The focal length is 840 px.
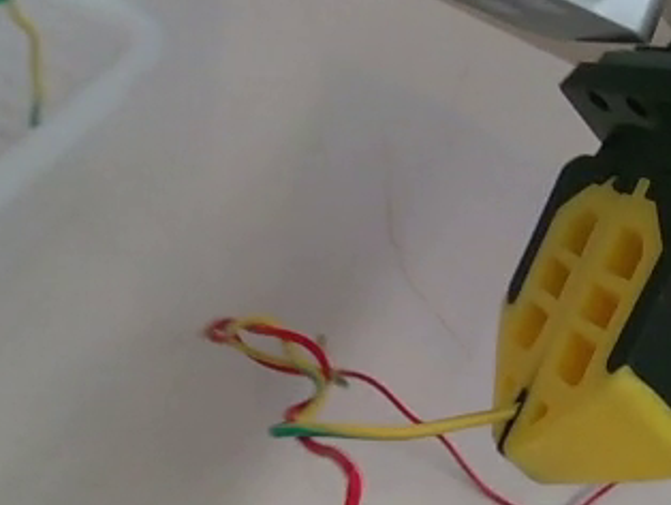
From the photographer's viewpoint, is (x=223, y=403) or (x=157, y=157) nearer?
(x=223, y=403)

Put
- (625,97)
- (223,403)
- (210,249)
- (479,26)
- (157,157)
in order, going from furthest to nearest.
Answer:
(479,26) > (157,157) > (210,249) > (223,403) > (625,97)

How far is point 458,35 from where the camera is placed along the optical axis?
647 mm

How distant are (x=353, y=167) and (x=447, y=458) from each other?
20.2cm

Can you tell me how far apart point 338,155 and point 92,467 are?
250 millimetres

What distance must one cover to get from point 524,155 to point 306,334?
22.4cm

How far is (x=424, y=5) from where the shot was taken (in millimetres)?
671

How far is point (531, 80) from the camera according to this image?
62.5 cm

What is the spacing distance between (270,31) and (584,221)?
451 millimetres

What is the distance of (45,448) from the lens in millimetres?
351

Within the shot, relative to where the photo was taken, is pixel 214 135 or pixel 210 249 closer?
pixel 210 249

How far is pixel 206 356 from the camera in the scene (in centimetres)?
39.9

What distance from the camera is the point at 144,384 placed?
0.381 m

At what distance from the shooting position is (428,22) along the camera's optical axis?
0.653 meters

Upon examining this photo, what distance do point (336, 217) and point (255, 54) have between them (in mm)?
157

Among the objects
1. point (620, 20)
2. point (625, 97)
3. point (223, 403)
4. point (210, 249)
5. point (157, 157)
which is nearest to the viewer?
point (620, 20)

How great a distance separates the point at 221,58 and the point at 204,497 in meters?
0.317

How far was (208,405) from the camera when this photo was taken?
0.380 m

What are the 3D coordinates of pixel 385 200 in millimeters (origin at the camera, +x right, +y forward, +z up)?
(30, 501, 30)

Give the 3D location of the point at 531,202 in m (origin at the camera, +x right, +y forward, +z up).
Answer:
(0.123, 0.526, 0.031)

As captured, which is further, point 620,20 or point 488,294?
point 488,294

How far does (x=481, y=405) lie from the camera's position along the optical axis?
40.8 centimetres

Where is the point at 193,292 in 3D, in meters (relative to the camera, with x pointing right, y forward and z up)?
(-0.070, 0.424, -0.020)
